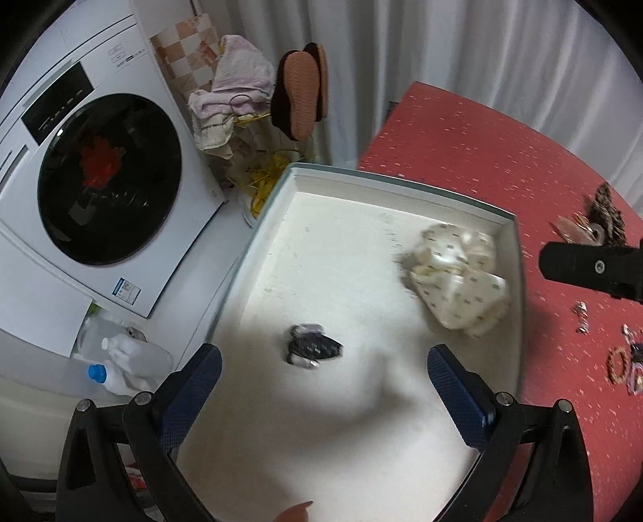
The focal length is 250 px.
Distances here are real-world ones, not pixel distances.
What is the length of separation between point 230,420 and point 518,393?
7.85 inches

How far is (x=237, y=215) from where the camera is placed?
0.95m

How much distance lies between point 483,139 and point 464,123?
4.5 cm

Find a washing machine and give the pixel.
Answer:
[101,177]

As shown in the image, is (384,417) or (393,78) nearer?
(384,417)

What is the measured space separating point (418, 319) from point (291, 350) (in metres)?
0.09

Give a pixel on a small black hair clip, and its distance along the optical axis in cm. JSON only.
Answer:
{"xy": [314, 349], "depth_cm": 14.8}

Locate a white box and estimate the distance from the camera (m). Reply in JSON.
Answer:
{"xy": [402, 187], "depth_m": 0.190}

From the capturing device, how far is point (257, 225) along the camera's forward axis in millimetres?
181

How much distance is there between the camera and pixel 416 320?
16.8 centimetres

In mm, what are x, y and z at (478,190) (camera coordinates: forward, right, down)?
(223, 169, -93)

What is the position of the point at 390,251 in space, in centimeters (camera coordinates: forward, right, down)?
(19.4, 5.3, -2.0)

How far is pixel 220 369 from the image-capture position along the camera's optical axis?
0.10 meters

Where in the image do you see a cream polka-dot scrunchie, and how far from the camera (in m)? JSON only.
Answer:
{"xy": [458, 277], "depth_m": 0.139}

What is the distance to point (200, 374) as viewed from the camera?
0.273ft

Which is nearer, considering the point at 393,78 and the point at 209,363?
the point at 209,363

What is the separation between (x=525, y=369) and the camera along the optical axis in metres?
0.12

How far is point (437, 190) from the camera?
0.18 m

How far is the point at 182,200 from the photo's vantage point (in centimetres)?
72.9

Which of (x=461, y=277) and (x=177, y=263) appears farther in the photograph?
(x=177, y=263)

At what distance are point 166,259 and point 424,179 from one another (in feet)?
2.81

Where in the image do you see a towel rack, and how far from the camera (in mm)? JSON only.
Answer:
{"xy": [237, 105], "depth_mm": 462}
